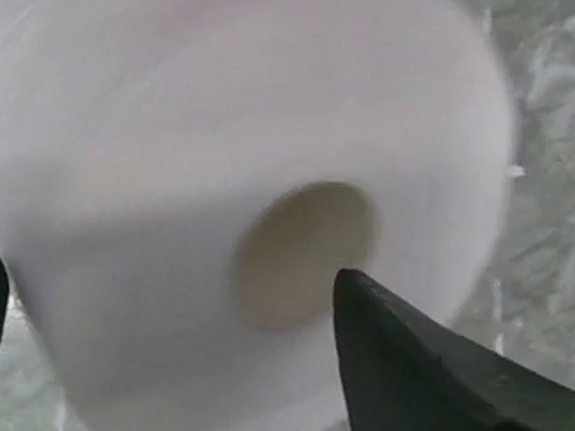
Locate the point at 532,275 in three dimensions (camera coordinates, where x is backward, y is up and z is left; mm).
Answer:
(-287, -23, -94)

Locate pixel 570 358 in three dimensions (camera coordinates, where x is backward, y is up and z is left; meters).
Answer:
(-0.300, -0.057, -0.112)

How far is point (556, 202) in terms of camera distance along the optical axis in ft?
0.93

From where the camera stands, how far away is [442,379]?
0.294 feet

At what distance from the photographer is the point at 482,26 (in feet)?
0.85

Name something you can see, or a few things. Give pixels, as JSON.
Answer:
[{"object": "roll", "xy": [216, 158]}]

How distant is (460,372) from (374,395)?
0.093ft

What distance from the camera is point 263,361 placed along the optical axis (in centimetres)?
16.4

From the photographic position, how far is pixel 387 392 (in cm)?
11.1

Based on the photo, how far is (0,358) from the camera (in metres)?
0.25

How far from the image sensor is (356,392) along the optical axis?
13.1 cm

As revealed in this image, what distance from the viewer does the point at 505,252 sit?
0.927ft
